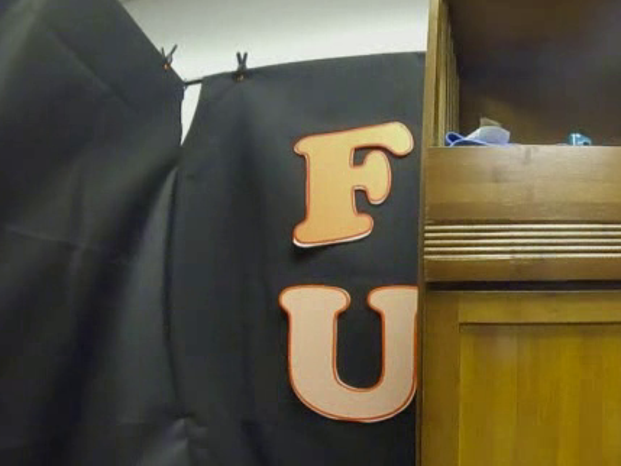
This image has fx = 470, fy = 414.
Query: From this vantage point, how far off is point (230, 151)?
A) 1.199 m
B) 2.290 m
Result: A
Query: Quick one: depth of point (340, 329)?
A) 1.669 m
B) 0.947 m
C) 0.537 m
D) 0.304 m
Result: B
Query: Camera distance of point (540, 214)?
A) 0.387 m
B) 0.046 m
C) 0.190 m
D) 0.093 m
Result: A
